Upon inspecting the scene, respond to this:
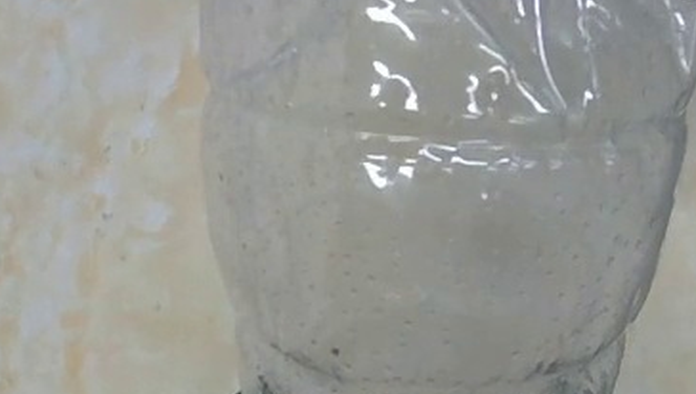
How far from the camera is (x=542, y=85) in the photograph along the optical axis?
0.323 feet

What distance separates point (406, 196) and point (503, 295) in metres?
0.017

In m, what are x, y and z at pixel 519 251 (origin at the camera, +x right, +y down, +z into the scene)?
(0.021, 0.007, 0.099)

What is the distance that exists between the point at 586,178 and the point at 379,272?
2.8 cm

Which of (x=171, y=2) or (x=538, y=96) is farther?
(x=171, y=2)

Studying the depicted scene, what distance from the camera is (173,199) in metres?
0.329

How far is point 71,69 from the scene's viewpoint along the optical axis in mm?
363

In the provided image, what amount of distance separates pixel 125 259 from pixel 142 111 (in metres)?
0.061

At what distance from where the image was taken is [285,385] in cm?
11.1

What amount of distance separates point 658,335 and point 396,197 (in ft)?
0.630

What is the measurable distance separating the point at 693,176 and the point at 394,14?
0.207 m

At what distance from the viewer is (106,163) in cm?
34.4

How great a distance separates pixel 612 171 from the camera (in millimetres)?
100

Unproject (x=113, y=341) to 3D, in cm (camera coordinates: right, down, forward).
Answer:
(-8.8, 5.5, 31.7)

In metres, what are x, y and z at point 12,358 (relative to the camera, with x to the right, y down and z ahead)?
(-0.130, 0.064, 0.328)

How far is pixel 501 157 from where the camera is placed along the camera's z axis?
0.098 meters

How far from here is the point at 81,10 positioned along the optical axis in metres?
0.372

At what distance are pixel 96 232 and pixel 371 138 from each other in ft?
0.843

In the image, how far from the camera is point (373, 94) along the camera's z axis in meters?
0.099
